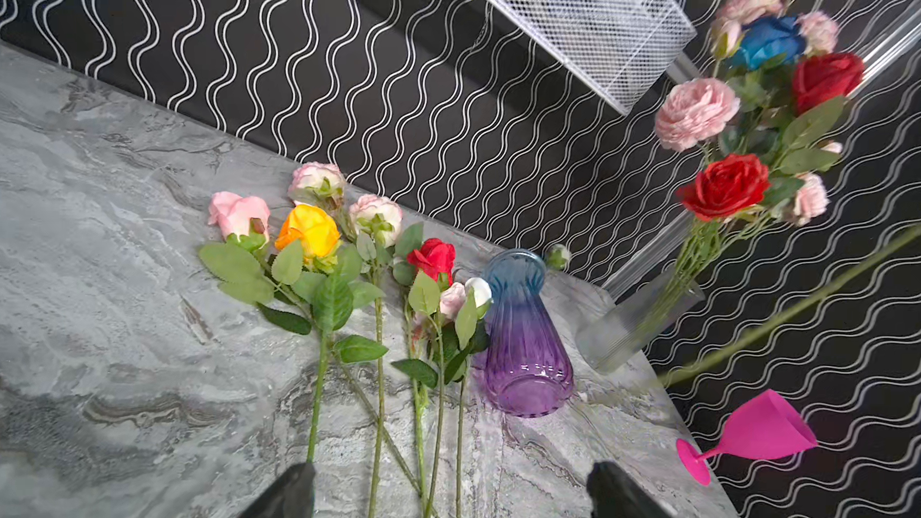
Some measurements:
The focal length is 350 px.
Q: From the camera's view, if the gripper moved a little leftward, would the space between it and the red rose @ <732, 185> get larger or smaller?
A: Larger
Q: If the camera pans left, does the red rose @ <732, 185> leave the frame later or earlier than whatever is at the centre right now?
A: Earlier
